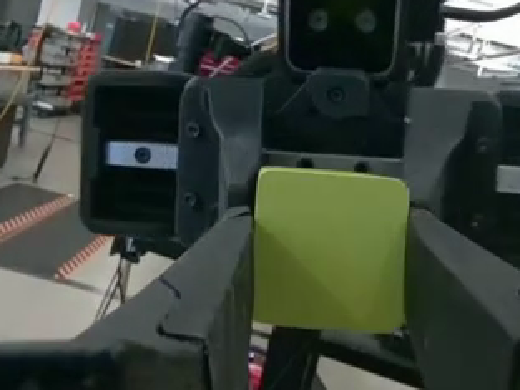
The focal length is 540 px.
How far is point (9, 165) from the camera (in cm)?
427.0
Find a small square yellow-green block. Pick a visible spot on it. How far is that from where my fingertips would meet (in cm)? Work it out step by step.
Where the fingertips would meet: at (328, 233), depth ~ 11.0 cm
Small square yellow-green block: at (331, 214), depth ~ 10.1 cm
Ahead = object depth - fingertip depth = 10.1 - 11.0 = -0.9 cm
Right of the fingertips ~ 0.0 cm
Down from the fingertips ~ -0.5 cm
Straight-line distance = sqrt(ahead**2 + right**2 + down**2) = sqrt((-0.9)**2 + 0.0**2 + (-0.5)**2) = 1.0 cm
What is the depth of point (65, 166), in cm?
458.7
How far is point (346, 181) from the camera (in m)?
0.101
